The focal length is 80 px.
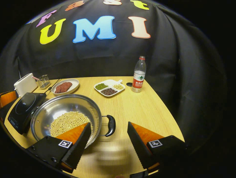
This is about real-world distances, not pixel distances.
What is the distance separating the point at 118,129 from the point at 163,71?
2.170 feet

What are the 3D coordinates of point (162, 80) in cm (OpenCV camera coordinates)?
(43.0, -9.8, 66.5)

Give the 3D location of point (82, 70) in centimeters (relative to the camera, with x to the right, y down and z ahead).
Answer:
(-30.6, -18.7, 62.2)

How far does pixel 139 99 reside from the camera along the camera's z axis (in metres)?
0.40

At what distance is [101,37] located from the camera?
0.49m

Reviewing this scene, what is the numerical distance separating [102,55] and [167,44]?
592 millimetres

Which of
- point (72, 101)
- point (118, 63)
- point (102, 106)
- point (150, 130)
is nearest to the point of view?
point (150, 130)

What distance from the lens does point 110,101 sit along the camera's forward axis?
0.38 m

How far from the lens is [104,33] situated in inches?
18.56

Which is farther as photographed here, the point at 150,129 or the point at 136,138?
the point at 150,129

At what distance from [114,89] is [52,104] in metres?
0.34

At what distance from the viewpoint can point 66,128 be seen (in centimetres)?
20.2

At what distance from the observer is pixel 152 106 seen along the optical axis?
0.35 meters

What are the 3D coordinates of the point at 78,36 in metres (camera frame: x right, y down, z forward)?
(-0.304, -0.486, 0.448)

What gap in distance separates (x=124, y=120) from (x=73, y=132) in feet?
0.73

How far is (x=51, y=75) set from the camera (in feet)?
1.94

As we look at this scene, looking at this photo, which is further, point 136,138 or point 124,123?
point 124,123

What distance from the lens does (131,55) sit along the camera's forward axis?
1.955 feet

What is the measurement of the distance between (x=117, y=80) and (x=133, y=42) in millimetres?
384

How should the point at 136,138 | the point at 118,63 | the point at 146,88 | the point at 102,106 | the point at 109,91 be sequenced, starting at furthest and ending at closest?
the point at 118,63, the point at 146,88, the point at 109,91, the point at 102,106, the point at 136,138

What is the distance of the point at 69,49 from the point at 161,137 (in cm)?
77.4

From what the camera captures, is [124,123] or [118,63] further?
[118,63]

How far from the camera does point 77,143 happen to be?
6.2 centimetres
